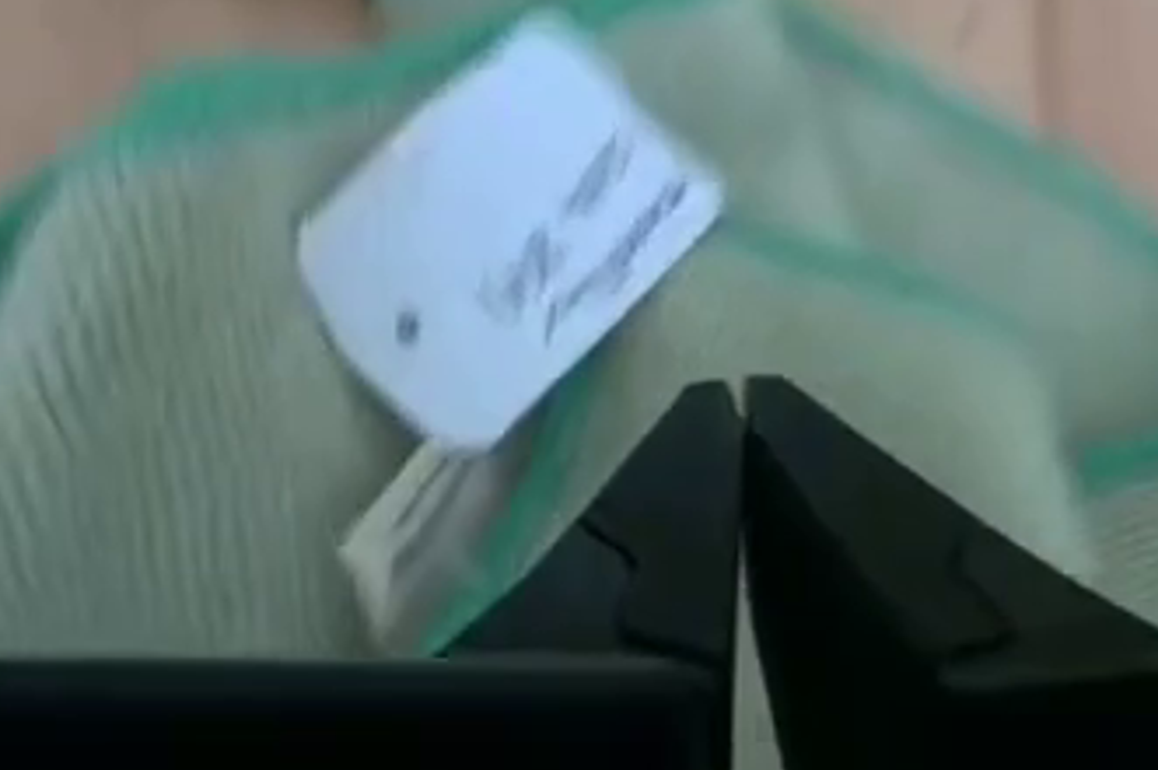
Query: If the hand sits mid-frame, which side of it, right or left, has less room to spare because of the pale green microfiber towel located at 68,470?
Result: left
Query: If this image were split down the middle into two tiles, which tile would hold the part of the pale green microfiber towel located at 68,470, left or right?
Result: left
